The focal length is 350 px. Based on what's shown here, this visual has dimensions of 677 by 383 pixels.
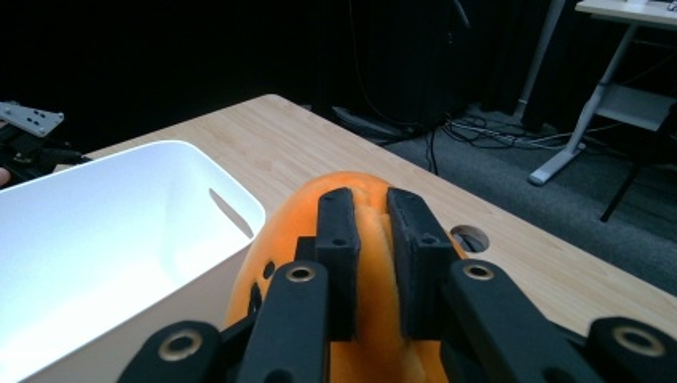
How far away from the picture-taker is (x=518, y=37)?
1876mm

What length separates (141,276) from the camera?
1.235 feet

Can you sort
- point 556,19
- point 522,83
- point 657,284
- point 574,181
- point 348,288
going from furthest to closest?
1. point 522,83
2. point 556,19
3. point 574,181
4. point 657,284
5. point 348,288

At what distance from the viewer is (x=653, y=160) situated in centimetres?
170.2

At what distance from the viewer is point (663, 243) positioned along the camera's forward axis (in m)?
1.306

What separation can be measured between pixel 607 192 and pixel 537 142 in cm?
42.8

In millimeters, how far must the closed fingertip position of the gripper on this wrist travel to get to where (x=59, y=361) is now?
185

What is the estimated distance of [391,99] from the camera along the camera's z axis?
1720mm

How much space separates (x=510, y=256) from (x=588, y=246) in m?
1.129

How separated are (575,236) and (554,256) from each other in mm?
1105

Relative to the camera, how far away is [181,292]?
207 millimetres

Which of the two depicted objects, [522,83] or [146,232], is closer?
[146,232]

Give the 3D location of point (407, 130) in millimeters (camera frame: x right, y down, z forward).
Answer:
(368, -321, 1824)

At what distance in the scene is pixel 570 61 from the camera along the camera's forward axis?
5.719ft

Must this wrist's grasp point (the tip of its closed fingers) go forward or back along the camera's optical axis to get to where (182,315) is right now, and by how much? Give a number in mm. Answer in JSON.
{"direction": "forward", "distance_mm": 106}

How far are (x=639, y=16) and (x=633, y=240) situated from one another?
31.23 inches

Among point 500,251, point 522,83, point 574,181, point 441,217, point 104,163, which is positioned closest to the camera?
point 104,163

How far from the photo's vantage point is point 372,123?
1859 millimetres

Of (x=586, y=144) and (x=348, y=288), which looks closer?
(x=348, y=288)

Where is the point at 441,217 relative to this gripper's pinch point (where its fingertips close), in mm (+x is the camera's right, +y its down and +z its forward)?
(133, 30, 363)

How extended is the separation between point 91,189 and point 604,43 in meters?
2.114

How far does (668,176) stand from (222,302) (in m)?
2.172

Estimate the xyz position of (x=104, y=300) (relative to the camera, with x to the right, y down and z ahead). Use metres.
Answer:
(-0.242, 0.114, 0.357)

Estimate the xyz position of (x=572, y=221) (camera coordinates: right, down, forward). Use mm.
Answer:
(947, 121, 1393)

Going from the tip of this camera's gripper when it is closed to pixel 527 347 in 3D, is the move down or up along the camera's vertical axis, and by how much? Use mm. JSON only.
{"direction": "down", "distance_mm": 17}

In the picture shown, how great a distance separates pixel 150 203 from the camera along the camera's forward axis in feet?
1.167

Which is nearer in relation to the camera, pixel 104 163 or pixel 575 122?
pixel 104 163
